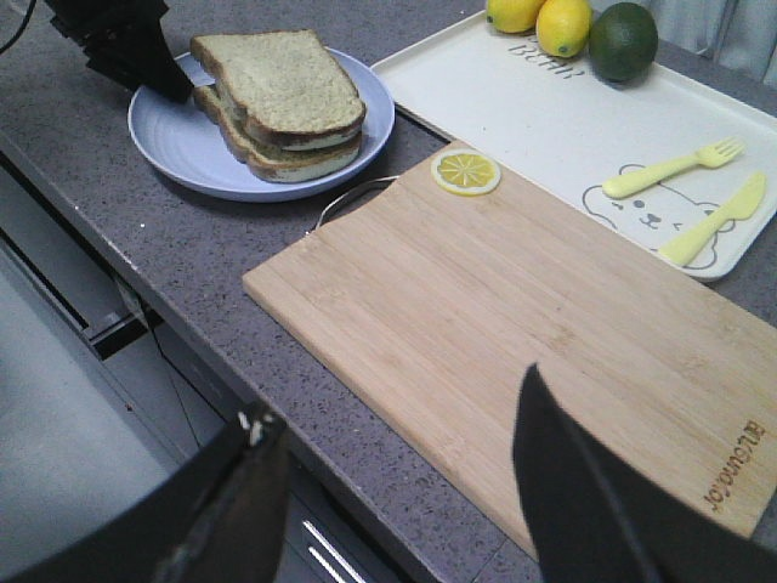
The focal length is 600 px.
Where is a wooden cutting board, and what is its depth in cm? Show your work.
Position in the image: (510, 316)
Edges: (308, 236), (764, 507)
Apparent size = sqrt((764 - 308)^2 + (507 - 236)^2) = 530 px
True size: about 32.8 cm
Distance from the camera = focal length * true size / apparent size = 600 * 32.8 / 530 = 37.1 cm
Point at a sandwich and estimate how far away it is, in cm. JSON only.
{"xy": [282, 115], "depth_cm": 47.5}
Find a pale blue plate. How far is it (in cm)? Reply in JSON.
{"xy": [170, 147], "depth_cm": 51.5}
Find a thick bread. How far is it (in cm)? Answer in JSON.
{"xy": [276, 77], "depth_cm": 50.2}
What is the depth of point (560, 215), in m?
0.474
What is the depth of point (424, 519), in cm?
33.0
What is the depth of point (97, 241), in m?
0.466
